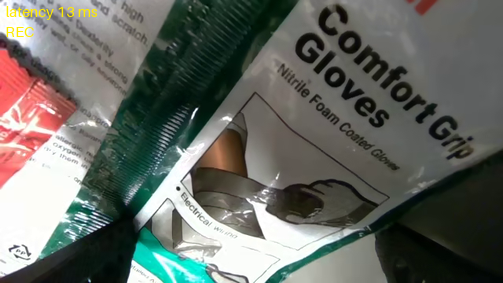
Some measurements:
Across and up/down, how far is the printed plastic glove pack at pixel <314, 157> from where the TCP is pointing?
In the plane normal to the approach direction, the tool must move to align with the printed plastic glove pack at pixel <314, 157> by 1.9 centimetres to the right and 3.4 centimetres up.
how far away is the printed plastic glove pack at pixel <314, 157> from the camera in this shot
From where the picture was taken, the printed plastic glove pack at pixel <314, 157> is about 7.7 centimetres away.
